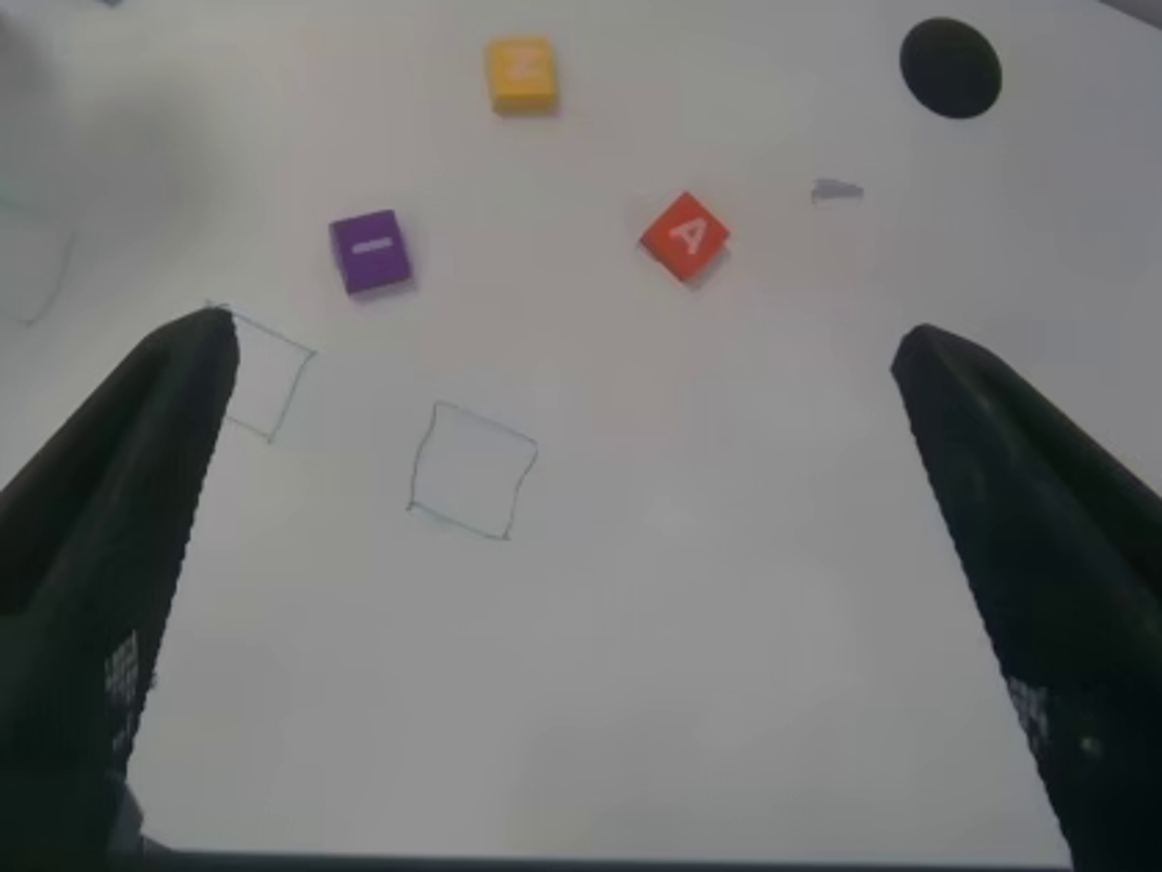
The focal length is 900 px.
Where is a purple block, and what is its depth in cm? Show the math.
Location: (365, 235)
Endpoints: (361, 215), (379, 285)
Span in the image = √((379 − 361)² + (285 − 215)²) = 72 px
Actual span ≈ 3.2 cm
Depth = focal length × actual span / span in the image = 900 × 3.2 / 72 = 40.0 cm
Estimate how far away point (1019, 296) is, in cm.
46.0
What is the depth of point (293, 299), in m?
0.404
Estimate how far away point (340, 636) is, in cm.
38.0
